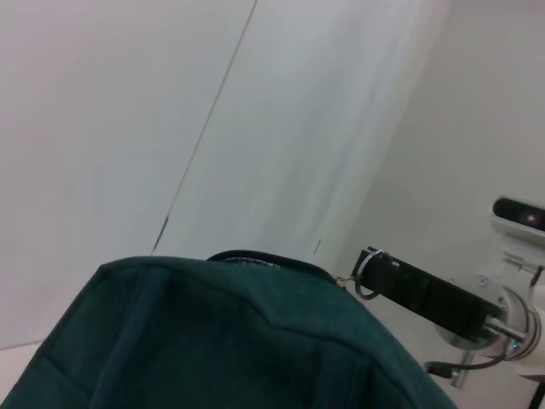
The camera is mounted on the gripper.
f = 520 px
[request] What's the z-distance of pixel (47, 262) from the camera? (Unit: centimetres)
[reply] 49.0 centimetres
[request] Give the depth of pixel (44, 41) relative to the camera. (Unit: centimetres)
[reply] 39.5 centimetres
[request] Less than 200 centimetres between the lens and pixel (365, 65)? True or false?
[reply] true
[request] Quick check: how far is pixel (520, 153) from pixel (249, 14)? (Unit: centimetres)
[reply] 132.3 centimetres
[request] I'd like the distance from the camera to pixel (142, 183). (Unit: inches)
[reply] 22.6 inches
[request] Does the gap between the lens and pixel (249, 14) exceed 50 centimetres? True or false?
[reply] true
